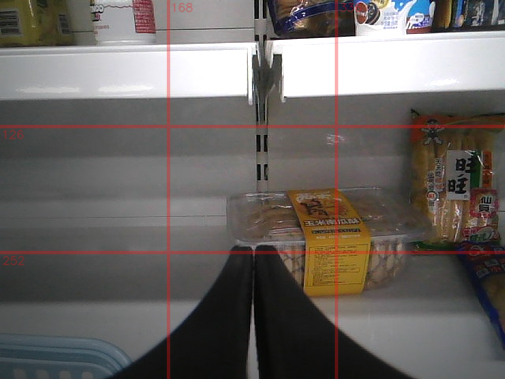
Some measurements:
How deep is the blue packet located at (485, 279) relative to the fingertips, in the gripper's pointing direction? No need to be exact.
Approximately 28 cm.
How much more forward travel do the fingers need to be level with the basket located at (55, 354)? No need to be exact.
Approximately 12 cm.
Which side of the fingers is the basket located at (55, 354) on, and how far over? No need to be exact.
14 cm left.
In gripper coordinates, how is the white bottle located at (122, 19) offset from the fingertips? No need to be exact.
10 cm left, 8 cm up and 24 cm forward.
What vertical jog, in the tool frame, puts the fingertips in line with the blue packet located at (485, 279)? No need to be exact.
20 cm down.
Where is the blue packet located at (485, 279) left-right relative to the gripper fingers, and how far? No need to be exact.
27 cm right.
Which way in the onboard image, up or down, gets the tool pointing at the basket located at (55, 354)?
Down.
